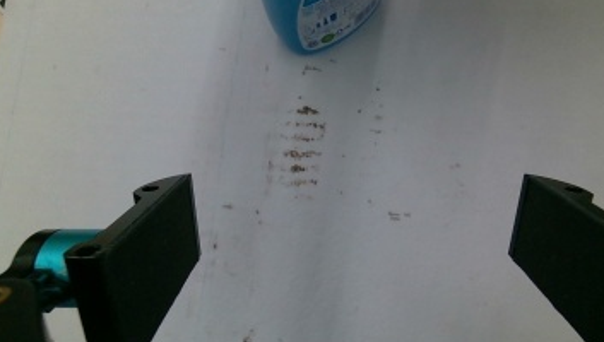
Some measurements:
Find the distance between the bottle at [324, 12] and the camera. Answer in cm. The depth of the bottle at [324, 12] is 23.6 centimetres.
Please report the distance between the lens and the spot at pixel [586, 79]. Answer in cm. The depth of the spot at pixel [586, 79] is 25.9 centimetres.
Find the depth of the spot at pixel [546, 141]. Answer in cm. As far as I can tell, the spot at pixel [546, 141] is 25.8 centimetres from the camera.
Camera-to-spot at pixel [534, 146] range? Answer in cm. As far as I can tell, the spot at pixel [534, 146] is 25.8 centimetres from the camera.
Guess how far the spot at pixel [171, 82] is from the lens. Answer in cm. Measured from the camera, the spot at pixel [171, 82] is 29.8 centimetres away.
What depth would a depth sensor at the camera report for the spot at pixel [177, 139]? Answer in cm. In camera coordinates, the spot at pixel [177, 139] has a depth of 29.3 centimetres.
